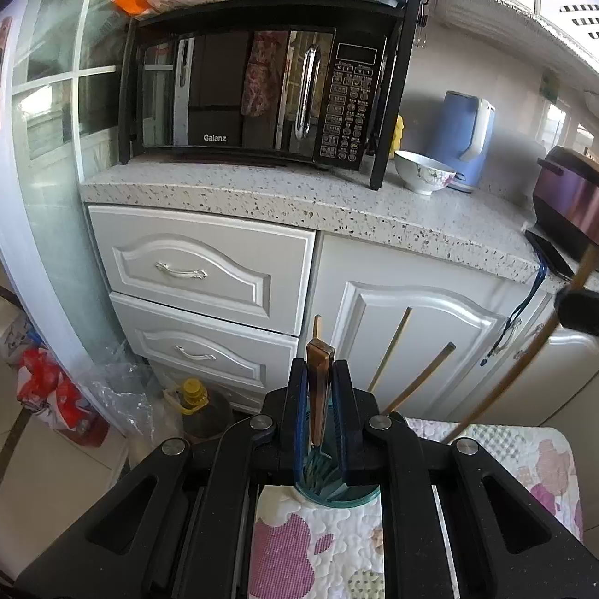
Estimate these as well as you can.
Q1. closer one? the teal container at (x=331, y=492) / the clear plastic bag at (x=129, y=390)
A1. The teal container

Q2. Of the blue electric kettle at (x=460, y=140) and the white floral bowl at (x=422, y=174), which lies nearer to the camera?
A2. The white floral bowl

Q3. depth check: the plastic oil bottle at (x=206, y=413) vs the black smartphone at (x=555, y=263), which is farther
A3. The plastic oil bottle

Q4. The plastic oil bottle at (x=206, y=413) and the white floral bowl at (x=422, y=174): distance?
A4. Roughly 69.0 cm

